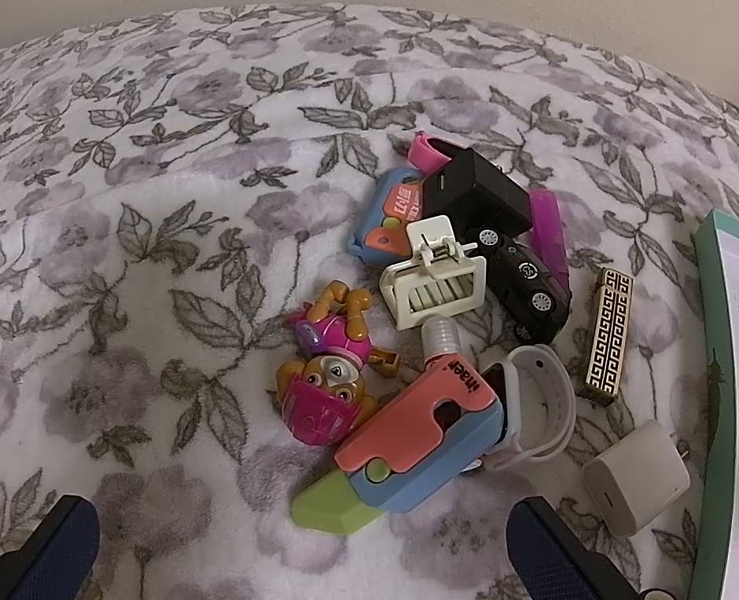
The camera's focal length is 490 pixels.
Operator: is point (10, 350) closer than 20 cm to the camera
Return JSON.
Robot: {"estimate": false}
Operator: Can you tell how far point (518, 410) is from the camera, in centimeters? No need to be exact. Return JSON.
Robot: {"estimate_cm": 20}
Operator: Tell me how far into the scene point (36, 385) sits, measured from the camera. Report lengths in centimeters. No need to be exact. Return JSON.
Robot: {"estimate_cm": 23}
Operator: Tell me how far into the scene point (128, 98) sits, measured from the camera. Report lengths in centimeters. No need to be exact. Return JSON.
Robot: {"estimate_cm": 39}
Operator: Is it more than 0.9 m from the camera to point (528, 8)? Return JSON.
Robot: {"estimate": false}
